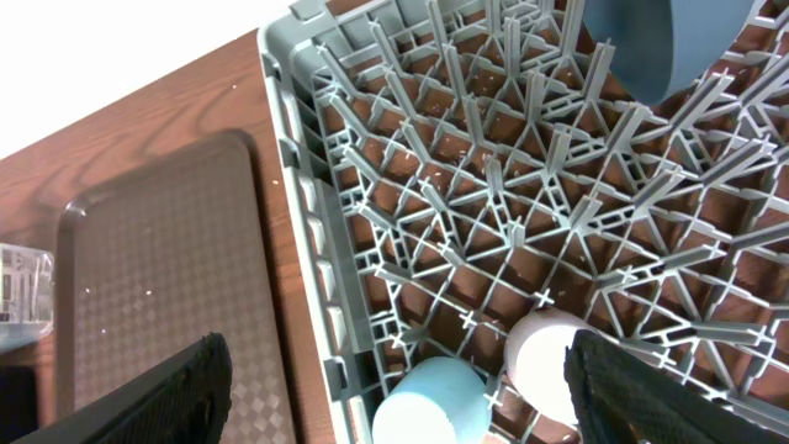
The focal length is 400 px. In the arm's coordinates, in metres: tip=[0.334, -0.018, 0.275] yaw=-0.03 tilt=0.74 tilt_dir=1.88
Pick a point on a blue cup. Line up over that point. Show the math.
Blue cup: pixel (434, 411)
Where the gripper would land: (484, 338)
Offset right in the picture ≈ -0.027 m
Offset up in the picture ≈ -0.045 m
Picture right, in the arm's axes = (cos(yaw), sin(yaw)) = (cos(-0.03), sin(-0.03)) = (1.000, -0.030)
Picture up, in the arm's axes = (-sin(yaw), cos(yaw)) = (0.030, 1.000)
Move = offset right * picture right + offset up * picture up = -0.027 * (1.000, -0.030) + (-0.045) * (0.030, 1.000) = (-0.028, -0.044) m
Target = tip + move = (0.334, -0.018) + (-0.028, -0.044) = (0.306, -0.062) m
Distance to move = sqrt((-0.028)^2 + (-0.044)^2) = 0.052 m
Lined up before moving (within 0.02 m)? 0.052 >= 0.02, so no
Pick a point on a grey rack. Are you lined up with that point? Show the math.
Grey rack: pixel (502, 193)
Where the gripper would land: (484, 338)
Offset right in the picture ≈ 0.023 m
Offset up in the picture ≈ 0.128 m
Picture right, in the arm's axes = (cos(yaw), sin(yaw)) = (cos(-0.03), sin(-0.03)) = (1.000, -0.030)
Picture up, in the arm's axes = (-sin(yaw), cos(yaw)) = (0.030, 1.000)
Move = offset right * picture right + offset up * picture up = 0.023 * (1.000, -0.030) + 0.128 * (0.030, 1.000) = (0.027, 0.127) m
Target = tip + move = (0.334, -0.018) + (0.027, 0.127) = (0.361, 0.109) m
Distance to move = sqrt(0.027^2 + 0.127^2) = 0.130 m
Lined up (within 0.02 m)? 0.130 >= 0.02, so no
